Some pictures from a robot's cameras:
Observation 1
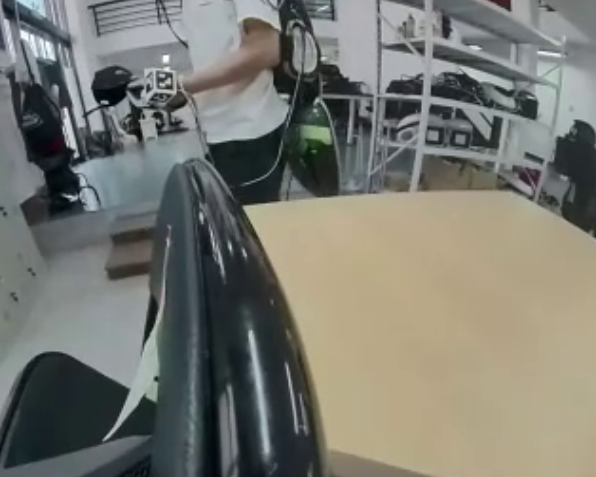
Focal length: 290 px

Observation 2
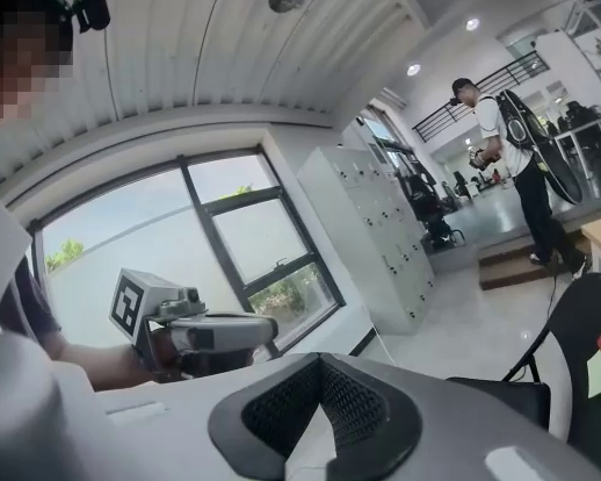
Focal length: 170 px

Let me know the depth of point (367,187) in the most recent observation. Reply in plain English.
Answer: Relative to the camera, point (367,187) in the most recent observation sits at a depth of 5.1 feet.
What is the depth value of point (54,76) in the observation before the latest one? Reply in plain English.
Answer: Along the camera's viewing axis, point (54,76) in the observation before the latest one is 6.1 feet out.
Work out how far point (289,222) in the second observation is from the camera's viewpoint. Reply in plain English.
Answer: The depth of point (289,222) in the second observation is 6.2 feet.
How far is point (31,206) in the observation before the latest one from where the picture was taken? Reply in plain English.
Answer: From the lens, point (31,206) in the observation before the latest one is about 6.6 feet away.
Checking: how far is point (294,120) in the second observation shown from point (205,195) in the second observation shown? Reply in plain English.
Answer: Taking depth into account, point (294,120) in the second observation shown and point (205,195) in the second observation shown are 4.8 feet apart.
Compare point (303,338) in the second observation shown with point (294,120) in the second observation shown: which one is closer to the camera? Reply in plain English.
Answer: Of point (303,338) in the second observation shown and point (294,120) in the second observation shown, the shallower in depth is point (303,338) in the second observation shown.
